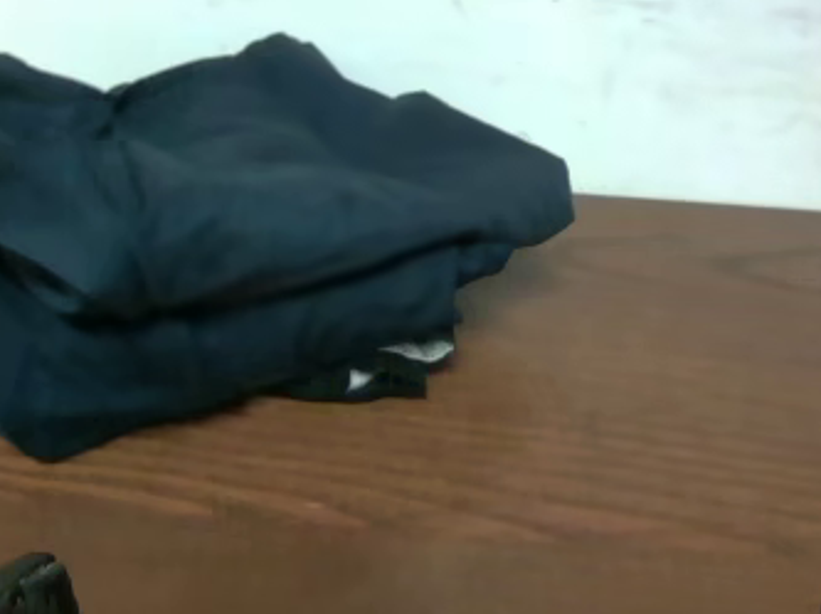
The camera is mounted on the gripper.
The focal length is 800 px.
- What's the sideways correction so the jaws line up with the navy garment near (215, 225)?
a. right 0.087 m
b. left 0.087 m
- b. left 0.087 m
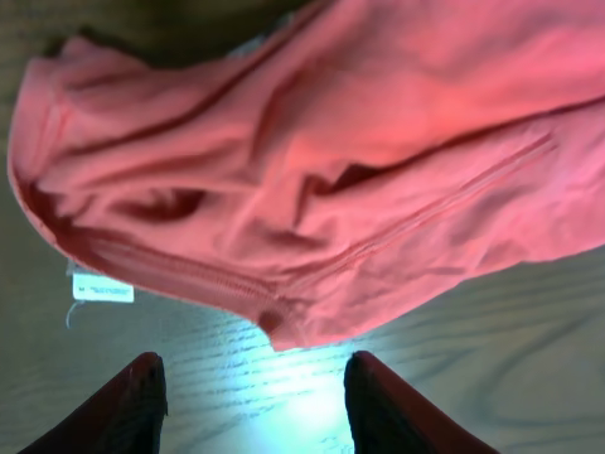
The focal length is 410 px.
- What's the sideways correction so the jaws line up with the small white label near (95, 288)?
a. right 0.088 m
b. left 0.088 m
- b. left 0.088 m
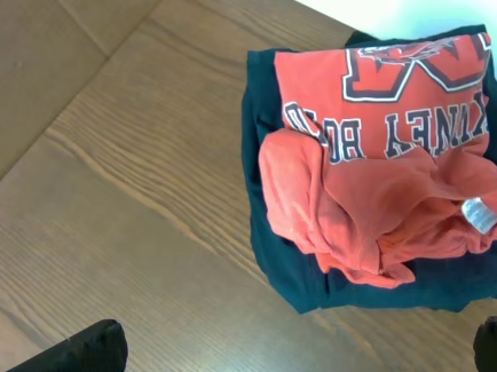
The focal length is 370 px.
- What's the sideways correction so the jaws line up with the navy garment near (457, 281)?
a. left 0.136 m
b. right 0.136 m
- b. right 0.136 m
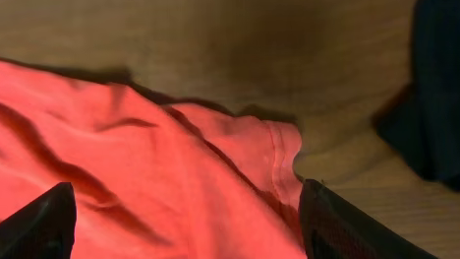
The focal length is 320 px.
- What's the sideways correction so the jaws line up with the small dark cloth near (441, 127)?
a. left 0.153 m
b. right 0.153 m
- b. right 0.153 m
